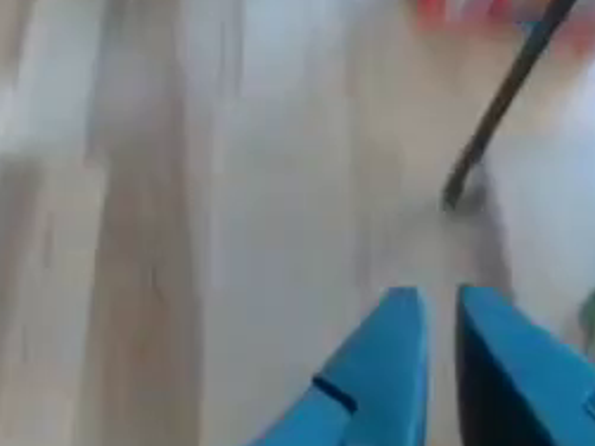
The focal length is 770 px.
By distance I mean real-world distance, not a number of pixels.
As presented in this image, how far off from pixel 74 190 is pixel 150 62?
0.080m

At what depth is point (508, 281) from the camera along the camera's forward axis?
29.3cm

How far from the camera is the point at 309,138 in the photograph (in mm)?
366

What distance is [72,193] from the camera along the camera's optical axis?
0.329 m

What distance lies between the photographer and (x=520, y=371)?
75 mm

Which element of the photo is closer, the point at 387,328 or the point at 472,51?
the point at 387,328

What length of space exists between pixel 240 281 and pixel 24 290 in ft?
0.269

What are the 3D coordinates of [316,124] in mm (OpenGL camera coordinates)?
(10, 48, -372)

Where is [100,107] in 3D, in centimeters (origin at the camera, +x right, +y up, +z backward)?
(-8.8, 5.2, -35.5)

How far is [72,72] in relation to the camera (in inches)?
14.28

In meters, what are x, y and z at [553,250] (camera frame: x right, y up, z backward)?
(0.103, -0.011, -0.300)

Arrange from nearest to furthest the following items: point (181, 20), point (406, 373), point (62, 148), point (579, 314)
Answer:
1. point (406, 373)
2. point (579, 314)
3. point (62, 148)
4. point (181, 20)

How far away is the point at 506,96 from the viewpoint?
316 millimetres

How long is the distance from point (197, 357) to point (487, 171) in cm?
13.9

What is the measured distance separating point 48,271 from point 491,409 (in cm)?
25.8

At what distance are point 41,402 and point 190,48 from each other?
0.182m

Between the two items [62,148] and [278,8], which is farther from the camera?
[278,8]

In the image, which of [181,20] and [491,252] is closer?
[491,252]

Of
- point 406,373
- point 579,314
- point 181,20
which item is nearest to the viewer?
point 406,373

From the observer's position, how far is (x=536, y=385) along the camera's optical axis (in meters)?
0.072

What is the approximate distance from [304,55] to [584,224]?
0.550ft

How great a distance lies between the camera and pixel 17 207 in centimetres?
32.2

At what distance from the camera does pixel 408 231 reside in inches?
13.75
